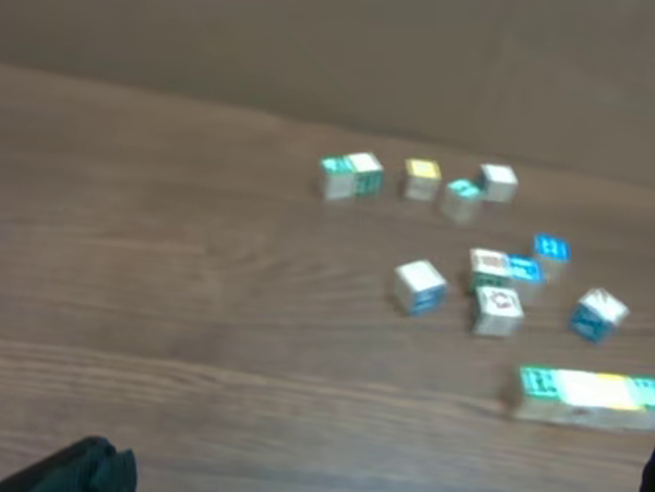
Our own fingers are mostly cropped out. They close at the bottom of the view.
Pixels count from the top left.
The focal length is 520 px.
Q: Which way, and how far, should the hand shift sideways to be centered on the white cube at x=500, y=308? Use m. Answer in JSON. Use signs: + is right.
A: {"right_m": 0.107}
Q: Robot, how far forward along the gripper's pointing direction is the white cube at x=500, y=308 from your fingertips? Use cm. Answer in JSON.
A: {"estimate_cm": 30.4}
